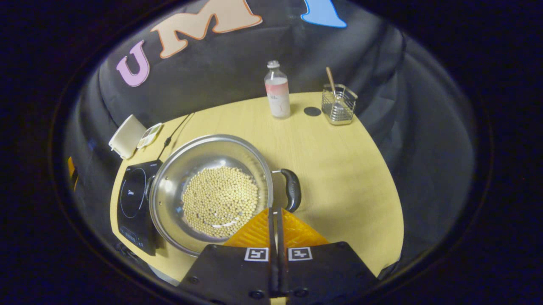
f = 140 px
the point at x=286, y=81/the handle at x=292, y=189 farther from lens: the point at x=286, y=81
which nearer the point at x=303, y=235 or the point at x=312, y=206: the point at x=303, y=235
the point at x=256, y=151 depth (from camera): 8.7in
the handle at x=292, y=189 → the point at x=256, y=151 length: 3.6in
more distant: the point at x=221, y=143 or the point at x=284, y=212: the point at x=221, y=143
the point at x=360, y=239 distance from viewpoint: 6.5in
